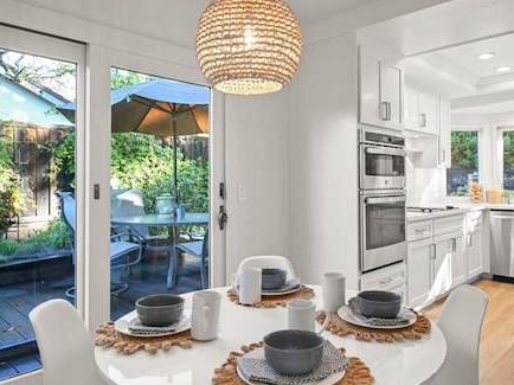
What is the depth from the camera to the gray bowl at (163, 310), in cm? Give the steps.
Edges: (135, 310), (184, 310)
Actual size parallel to the image plane: about 14.8 cm
Size in the image = 184 - 135 = 49 px
Focal length: about 410 px
Distance from the camera = focal length * actual size / size in the image = 410 * 14.8 / 49 = 123.8 cm
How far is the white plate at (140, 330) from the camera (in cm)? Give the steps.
Edges: (113, 324), (191, 323)
Actual size parallel to the image plane: about 23.7 cm
Size in the image = sqrt((191 - 113)^2 + (324 - 323)^2) = 78 px
Distance from the camera = focal length * actual size / size in the image = 410 * 23.7 / 78 = 124.6 cm
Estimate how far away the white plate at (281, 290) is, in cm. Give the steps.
Edges: (261, 295), (300, 282)
Actual size parallel to the image plane: about 16.1 cm
Size in the image = sqrt((300 - 261)^2 + (295 - 282)^2) = 41 px
Distance from the camera = focal length * actual size / size in the image = 410 * 16.1 / 41 = 161.0 cm
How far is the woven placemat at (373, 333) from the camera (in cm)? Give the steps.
Edges: (326, 328), (431, 328)
Actual size parallel to the image plane: about 31.5 cm
Size in the image = 431 - 326 = 105 px
Distance from the camera = focal length * actual size / size in the image = 410 * 31.5 / 105 = 123.0 cm
